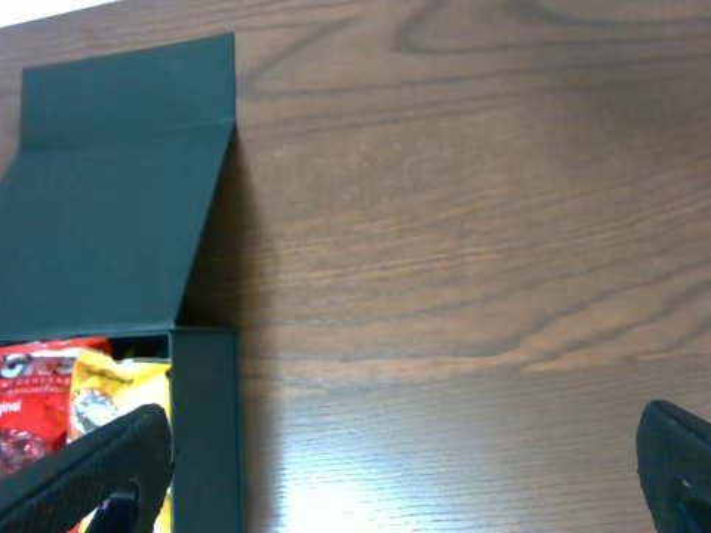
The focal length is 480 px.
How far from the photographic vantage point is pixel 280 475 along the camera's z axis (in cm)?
34.9

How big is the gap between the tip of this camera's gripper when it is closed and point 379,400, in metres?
0.251

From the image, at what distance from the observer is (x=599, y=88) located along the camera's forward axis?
1.078 ft

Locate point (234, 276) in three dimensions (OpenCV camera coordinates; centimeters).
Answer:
(-9.1, 0.7, 37.7)

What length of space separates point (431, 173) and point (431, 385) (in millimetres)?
152

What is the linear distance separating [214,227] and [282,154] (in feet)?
0.256

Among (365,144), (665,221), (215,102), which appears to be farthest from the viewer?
(215,102)

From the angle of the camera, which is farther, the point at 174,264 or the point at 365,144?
the point at 365,144

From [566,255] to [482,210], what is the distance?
0.066m

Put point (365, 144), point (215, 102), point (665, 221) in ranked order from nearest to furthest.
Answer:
point (665, 221)
point (365, 144)
point (215, 102)

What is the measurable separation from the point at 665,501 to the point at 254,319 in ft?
1.042

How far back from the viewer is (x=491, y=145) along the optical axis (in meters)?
0.342

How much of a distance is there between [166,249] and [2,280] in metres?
0.121

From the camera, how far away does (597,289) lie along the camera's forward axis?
312 mm

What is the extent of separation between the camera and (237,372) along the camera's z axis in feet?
1.201

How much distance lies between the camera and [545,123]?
0.335 metres

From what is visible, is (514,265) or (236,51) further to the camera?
(236,51)

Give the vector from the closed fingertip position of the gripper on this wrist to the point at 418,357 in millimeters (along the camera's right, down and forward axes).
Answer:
(37, 30, 241)

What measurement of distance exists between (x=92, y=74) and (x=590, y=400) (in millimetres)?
477

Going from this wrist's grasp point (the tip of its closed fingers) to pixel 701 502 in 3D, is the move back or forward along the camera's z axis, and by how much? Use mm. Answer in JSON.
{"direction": "back", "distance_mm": 24}

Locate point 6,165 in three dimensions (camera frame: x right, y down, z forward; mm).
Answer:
(-302, -89, 442)

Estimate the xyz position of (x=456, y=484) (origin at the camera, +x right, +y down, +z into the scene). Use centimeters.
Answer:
(6.9, 14.7, 31.9)

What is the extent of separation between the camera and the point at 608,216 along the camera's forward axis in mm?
316

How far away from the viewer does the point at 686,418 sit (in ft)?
0.255

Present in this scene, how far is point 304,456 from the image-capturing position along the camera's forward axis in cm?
34.7

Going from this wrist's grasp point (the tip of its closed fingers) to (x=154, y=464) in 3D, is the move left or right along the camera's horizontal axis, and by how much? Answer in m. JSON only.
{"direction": "left", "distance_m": 0.047}

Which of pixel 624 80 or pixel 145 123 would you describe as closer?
pixel 624 80
